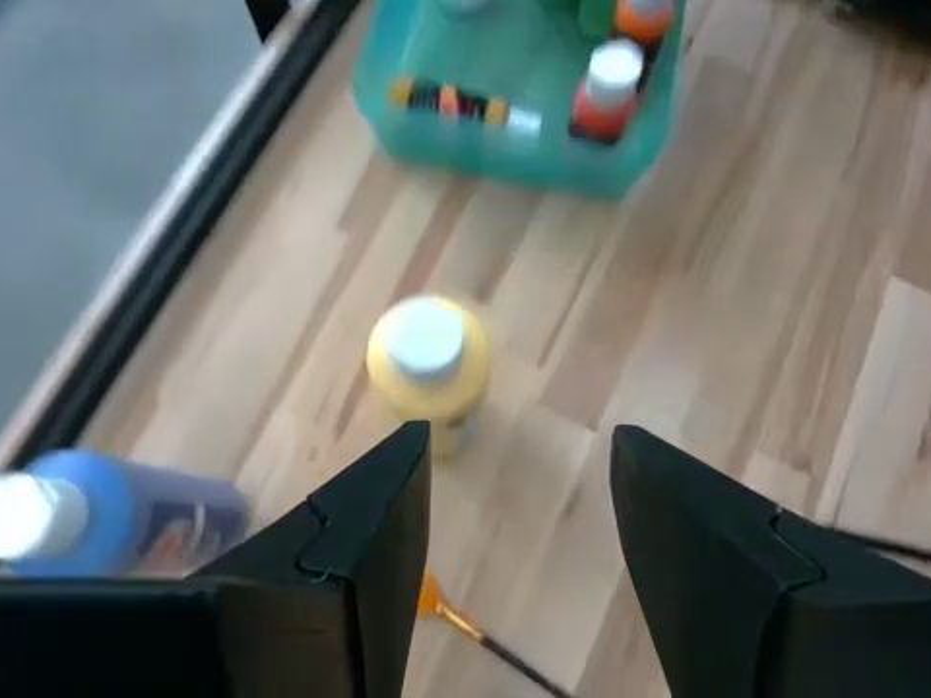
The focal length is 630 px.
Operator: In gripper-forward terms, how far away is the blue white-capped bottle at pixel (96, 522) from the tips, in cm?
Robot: 9.4 cm forward.
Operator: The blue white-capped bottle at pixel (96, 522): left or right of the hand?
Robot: Hmm, left.
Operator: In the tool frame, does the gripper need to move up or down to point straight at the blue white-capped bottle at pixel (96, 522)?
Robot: Move down.
